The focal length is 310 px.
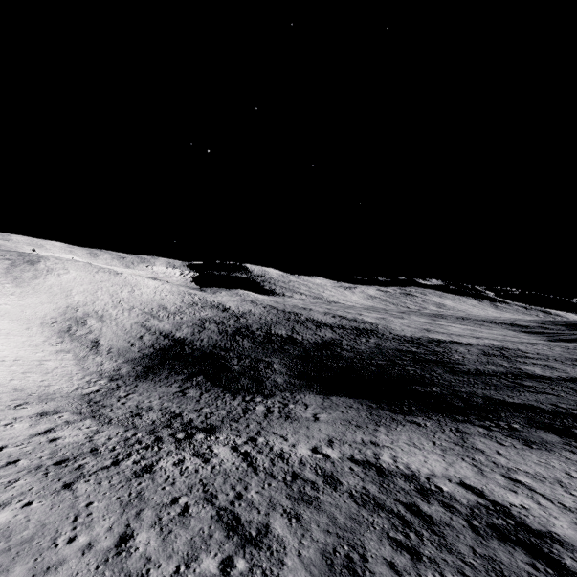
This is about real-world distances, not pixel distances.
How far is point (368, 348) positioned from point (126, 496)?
49957 mm

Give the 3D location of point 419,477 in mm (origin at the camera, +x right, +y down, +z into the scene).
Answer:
(6528, 9517, 15207)

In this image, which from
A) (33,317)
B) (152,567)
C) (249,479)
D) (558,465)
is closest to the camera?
(152,567)

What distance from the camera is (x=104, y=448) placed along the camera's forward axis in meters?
18.5

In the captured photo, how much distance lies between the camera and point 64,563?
8.49m

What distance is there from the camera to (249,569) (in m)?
8.69

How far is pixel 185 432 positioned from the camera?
75.2 ft

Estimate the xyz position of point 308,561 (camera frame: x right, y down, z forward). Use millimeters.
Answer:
(602, 8292, 9148)

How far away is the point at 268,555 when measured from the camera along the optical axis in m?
9.33

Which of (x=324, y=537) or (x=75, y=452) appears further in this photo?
(x=75, y=452)

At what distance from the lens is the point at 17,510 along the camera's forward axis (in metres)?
11.0

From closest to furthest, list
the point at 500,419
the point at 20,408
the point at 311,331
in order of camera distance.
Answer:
the point at 500,419 < the point at 20,408 < the point at 311,331

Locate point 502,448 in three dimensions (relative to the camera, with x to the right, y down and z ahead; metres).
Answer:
(13.33, 10.03, 19.07)

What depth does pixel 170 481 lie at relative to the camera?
46.5 ft

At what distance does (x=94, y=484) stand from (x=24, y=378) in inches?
1242

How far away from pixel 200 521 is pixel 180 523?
2.28 ft

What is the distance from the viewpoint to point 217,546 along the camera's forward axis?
31.6ft

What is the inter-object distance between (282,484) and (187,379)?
31.6 meters

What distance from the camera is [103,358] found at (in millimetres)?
50994

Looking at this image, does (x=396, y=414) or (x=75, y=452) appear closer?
(x=75, y=452)

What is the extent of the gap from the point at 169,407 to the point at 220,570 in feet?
80.7

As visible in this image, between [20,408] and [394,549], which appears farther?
[20,408]

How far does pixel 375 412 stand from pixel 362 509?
16748 millimetres
